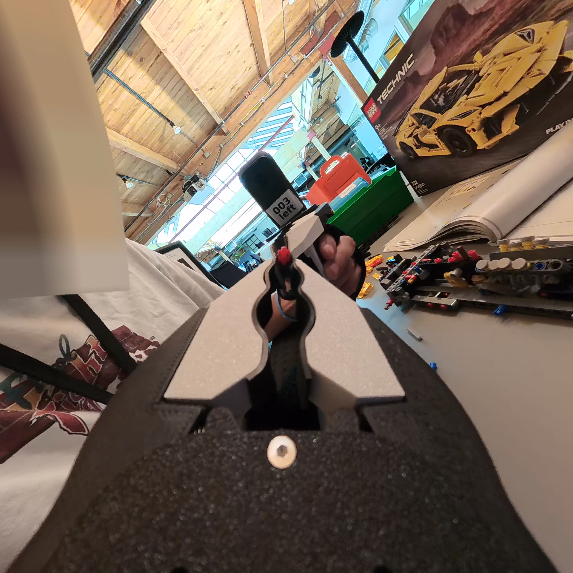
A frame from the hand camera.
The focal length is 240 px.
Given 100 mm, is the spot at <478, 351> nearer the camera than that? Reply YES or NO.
NO

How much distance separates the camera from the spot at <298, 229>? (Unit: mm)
185 mm

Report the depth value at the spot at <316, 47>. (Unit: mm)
4419 mm

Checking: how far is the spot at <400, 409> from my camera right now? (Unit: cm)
6.1 cm

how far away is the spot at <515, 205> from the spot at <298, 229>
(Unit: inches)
9.4 in

